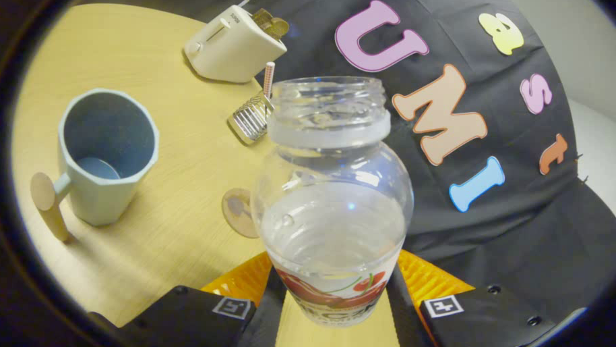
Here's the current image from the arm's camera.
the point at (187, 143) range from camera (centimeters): 28
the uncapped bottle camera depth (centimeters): 8
